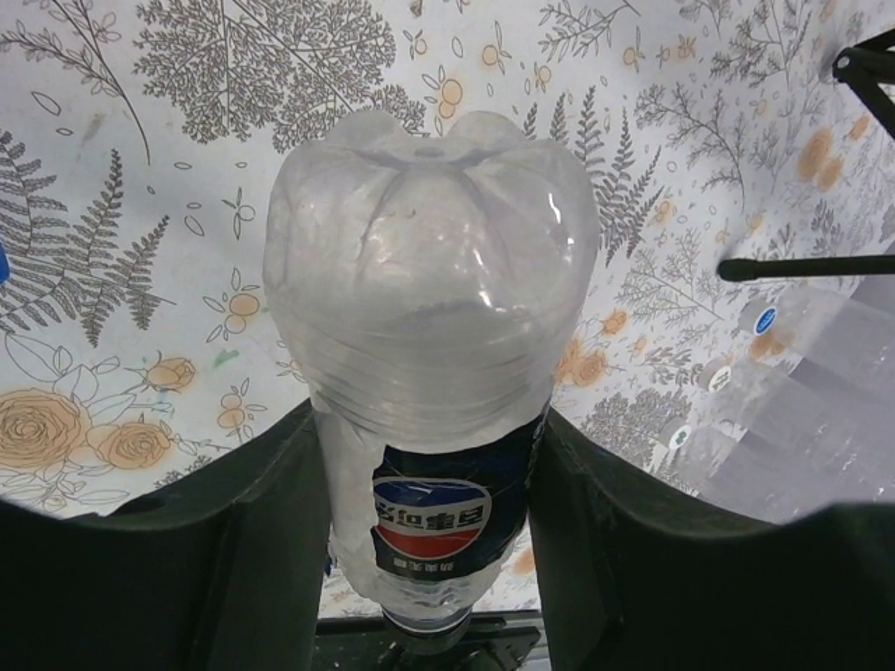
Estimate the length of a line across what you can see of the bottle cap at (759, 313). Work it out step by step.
Physical size ≈ 3.1 cm
Edge pixels: (749, 333), (766, 301)
Size in pixels = √((766 − 749)² + (333 − 301)²) = 36 px
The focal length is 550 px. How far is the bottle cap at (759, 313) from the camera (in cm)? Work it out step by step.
Distance from the camera = focal length × physical size ÷ size in pixels = 550 × 3.1 ÷ 36 = 47.4 cm
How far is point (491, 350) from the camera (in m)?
0.096
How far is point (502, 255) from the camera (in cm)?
9.0
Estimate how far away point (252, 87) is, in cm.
20.3
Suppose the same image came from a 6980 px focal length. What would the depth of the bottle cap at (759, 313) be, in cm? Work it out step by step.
Distance from the camera = focal length × physical size ÷ size in pixels = 6980 × 3.1 ÷ 36 = 601.1 cm
